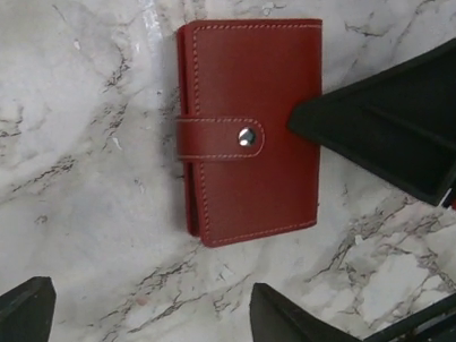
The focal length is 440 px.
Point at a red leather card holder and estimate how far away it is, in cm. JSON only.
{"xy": [247, 69], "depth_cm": 20.6}
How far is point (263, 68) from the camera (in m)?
0.21
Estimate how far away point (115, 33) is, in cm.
20.0
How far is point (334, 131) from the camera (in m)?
0.21
